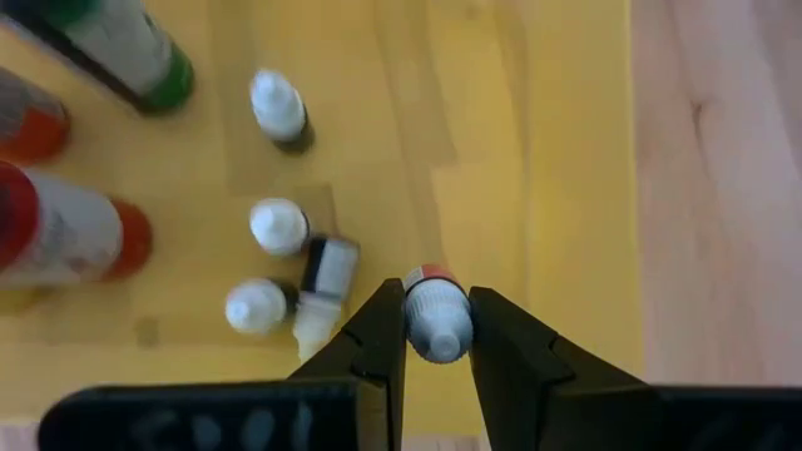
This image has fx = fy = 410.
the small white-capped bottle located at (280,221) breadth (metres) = 0.021
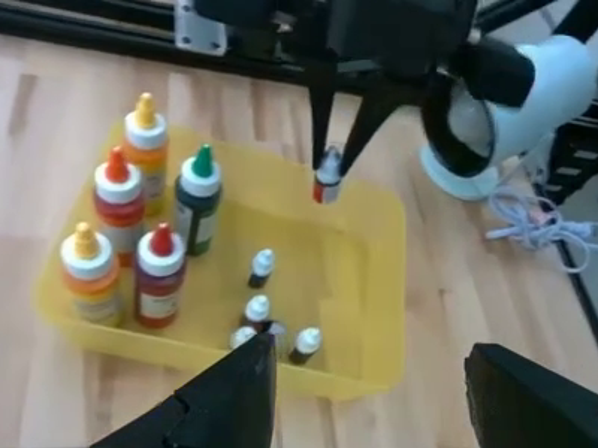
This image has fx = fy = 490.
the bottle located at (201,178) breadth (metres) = 0.030
